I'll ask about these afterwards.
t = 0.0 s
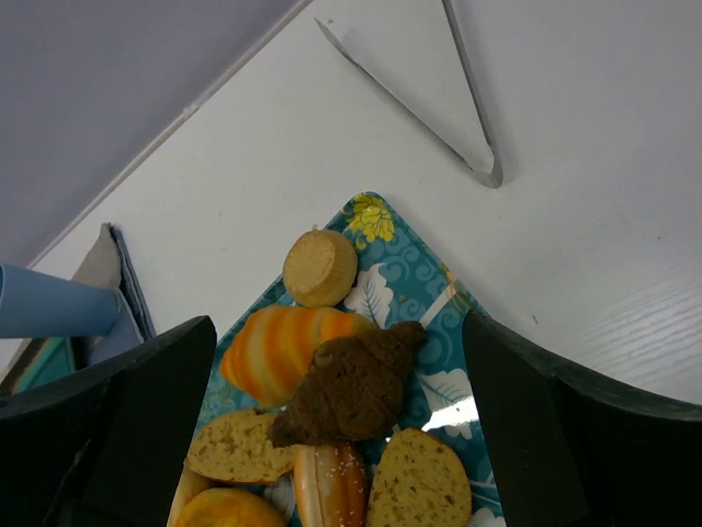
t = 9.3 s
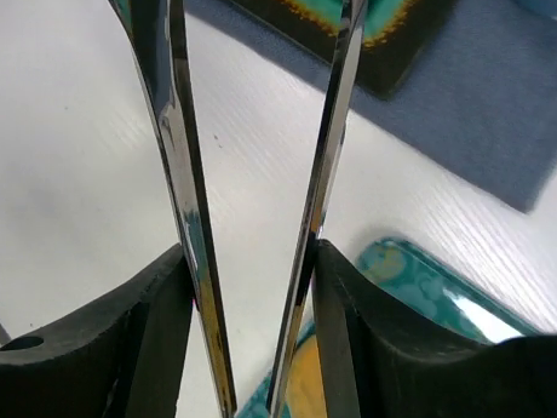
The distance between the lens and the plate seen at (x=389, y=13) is 29.9 centimeters.
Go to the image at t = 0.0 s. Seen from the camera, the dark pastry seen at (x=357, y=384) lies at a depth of 27.7 centimeters.
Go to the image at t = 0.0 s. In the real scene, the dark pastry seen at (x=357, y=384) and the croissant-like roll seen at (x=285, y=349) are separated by 7.5 centimeters, point to point.
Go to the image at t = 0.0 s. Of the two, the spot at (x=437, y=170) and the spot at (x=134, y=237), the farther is the spot at (x=134, y=237).
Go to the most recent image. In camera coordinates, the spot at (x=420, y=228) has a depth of 33.0 centimeters.
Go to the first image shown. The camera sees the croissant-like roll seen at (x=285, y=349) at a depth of 32.8 centimeters.
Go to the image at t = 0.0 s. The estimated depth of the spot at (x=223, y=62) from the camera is 58.1 centimeters.
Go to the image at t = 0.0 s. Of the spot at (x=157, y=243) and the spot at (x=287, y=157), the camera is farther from the spot at (x=157, y=243).
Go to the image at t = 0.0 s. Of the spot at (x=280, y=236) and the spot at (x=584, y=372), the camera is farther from the spot at (x=280, y=236).
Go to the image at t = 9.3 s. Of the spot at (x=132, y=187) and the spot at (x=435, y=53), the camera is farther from the spot at (x=132, y=187).
